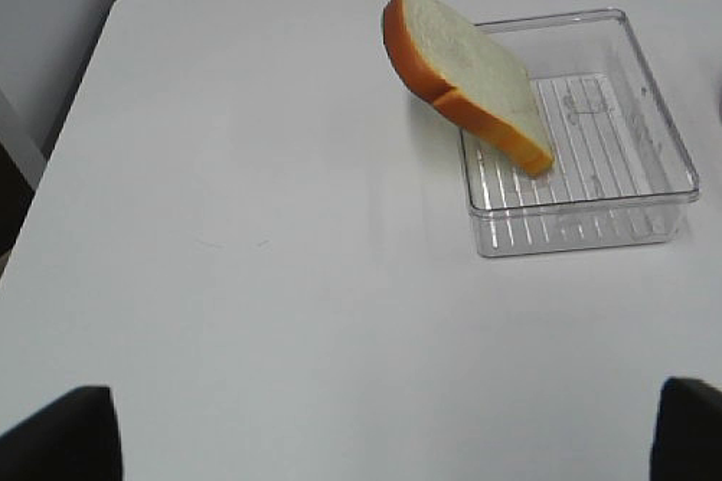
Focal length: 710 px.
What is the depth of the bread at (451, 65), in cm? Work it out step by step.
Physical size ≈ 13.9 cm
Endpoints: (383, 14), (550, 138)
Size in the image = sqrt((550 - 383)^2 + (138 - 14)^2) = 208 px
Distance from the camera = focal length * physical size / size in the image = 710 * 13.9 / 208 = 47.4 cm
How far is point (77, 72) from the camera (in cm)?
64.6
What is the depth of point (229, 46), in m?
0.619
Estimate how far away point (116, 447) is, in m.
0.118
